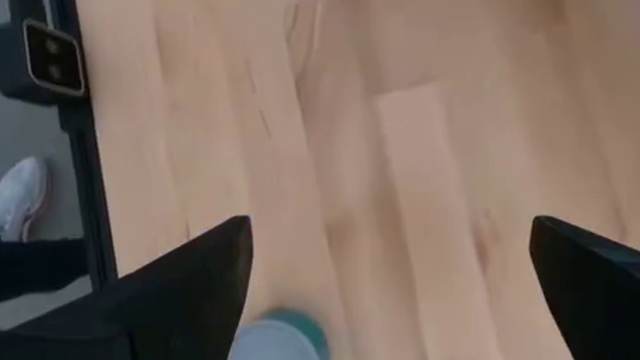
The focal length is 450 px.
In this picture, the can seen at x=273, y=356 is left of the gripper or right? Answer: That's left.
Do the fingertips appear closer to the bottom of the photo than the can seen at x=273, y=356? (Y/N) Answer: N.
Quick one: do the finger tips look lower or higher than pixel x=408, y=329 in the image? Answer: The finger tips are higher in the image.
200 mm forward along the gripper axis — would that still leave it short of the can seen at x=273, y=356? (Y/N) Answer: N.
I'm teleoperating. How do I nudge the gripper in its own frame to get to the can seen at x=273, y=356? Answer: It's 58 mm left, 142 mm down and 105 mm forward.
